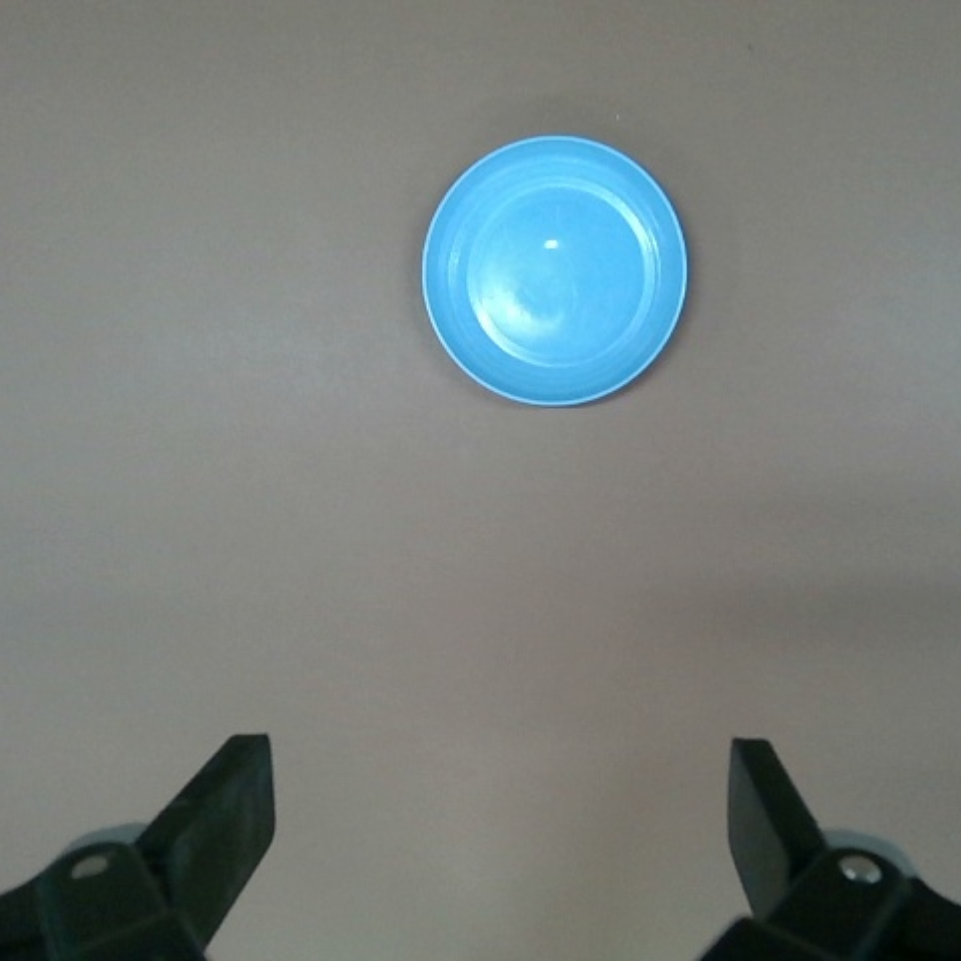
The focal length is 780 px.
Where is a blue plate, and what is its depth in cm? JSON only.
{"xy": [553, 259], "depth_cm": 59.9}
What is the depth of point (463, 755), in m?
0.650
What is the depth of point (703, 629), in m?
0.629
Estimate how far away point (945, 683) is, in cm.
62.3
